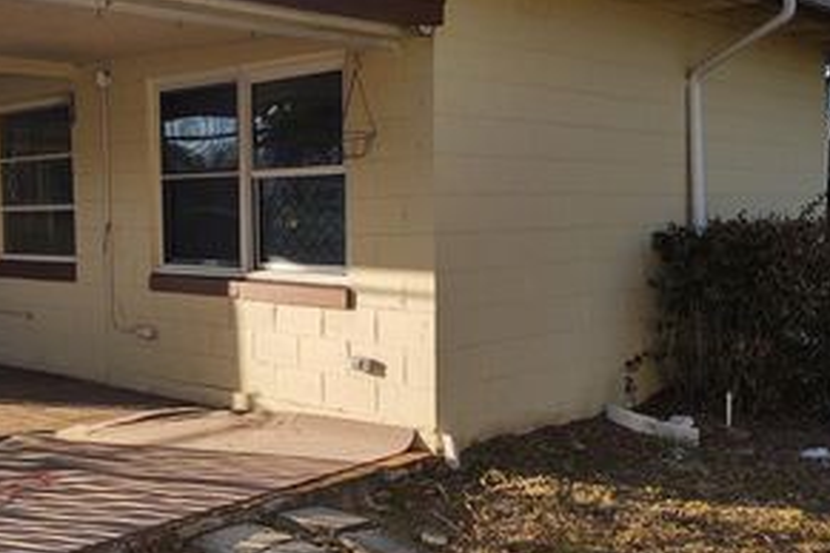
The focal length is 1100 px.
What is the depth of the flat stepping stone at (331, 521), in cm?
494.1
